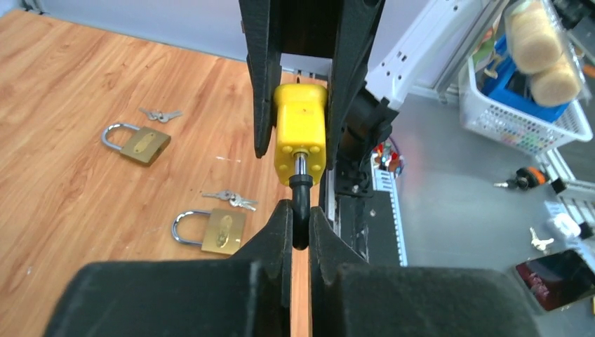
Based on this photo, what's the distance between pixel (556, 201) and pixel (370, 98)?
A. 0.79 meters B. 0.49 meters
B.
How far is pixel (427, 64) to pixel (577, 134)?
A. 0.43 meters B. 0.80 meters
A.
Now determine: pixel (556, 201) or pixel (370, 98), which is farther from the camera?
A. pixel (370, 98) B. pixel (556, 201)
B.
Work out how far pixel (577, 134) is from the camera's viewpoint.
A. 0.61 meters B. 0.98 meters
A.
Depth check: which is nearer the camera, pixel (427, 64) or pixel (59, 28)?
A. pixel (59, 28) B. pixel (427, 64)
B.
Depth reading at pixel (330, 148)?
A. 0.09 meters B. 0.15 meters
B.
